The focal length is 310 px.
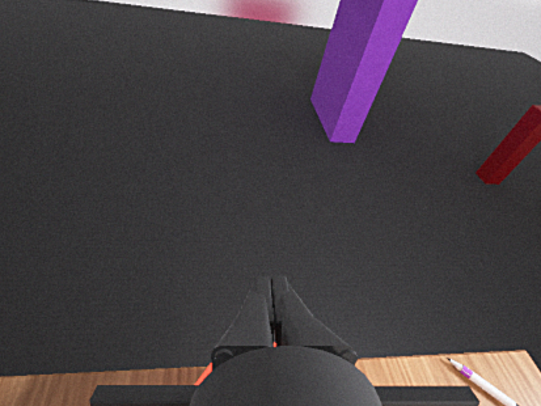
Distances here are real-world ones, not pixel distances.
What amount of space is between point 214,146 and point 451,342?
1533 millimetres

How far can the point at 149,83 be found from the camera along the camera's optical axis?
234.2 centimetres

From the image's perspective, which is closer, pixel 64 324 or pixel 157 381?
pixel 157 381

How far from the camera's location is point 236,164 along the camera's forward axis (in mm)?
1854

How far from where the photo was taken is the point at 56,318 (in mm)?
1078

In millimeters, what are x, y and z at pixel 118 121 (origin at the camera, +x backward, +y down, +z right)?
(-1938, -532, -981)

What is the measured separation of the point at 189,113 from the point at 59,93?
35.10 inches

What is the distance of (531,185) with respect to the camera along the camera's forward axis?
2272 millimetres

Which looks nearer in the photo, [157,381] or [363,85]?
[157,381]

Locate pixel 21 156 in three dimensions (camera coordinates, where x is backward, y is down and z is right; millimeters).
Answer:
(-1572, -252, -1328)

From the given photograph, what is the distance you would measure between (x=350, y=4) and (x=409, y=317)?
5.909 feet

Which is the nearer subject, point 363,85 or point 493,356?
point 493,356

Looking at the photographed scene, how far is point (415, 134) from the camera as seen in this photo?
250.0cm

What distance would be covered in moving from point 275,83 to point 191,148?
1.216 m

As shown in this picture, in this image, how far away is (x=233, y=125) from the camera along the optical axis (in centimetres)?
214.2

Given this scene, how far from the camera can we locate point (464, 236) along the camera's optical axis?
178.6 centimetres

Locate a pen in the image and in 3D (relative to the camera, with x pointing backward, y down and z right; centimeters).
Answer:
(501, 397), at (-27.9, 15.8, 18.8)

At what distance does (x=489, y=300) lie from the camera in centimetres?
151.6
